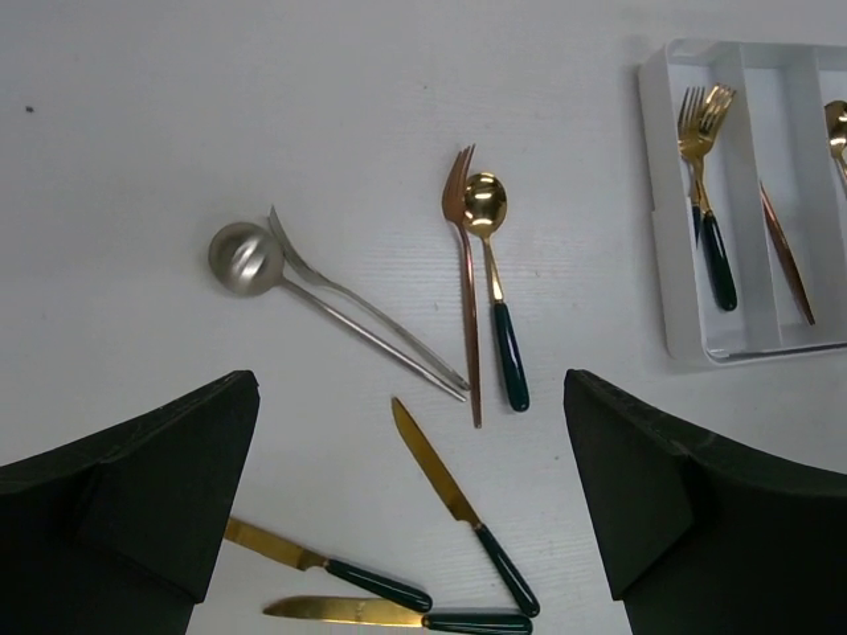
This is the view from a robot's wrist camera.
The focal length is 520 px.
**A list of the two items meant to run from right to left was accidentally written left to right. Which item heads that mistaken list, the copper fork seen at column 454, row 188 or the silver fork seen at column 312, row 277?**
the silver fork

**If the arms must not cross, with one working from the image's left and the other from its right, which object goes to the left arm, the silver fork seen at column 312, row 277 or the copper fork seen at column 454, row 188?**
the silver fork

